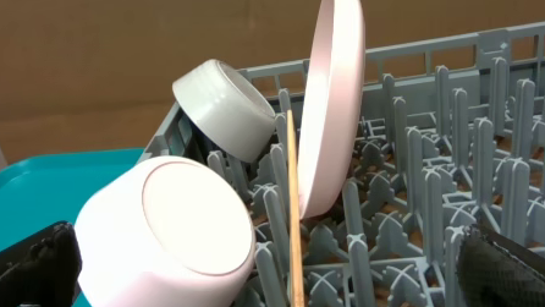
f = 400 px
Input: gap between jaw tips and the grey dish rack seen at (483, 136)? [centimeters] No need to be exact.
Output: 26 cm
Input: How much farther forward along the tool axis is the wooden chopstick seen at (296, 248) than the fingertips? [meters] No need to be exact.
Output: 0.12 m
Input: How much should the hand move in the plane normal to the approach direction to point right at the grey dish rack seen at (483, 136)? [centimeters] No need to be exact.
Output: right: 16 cm, down: 8 cm
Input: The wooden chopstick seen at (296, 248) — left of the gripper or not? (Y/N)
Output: N
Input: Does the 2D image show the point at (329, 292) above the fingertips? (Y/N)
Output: N
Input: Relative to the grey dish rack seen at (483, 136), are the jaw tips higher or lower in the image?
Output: lower
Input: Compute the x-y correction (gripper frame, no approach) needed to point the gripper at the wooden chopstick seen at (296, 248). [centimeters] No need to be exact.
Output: right: 2 cm, down: 13 cm
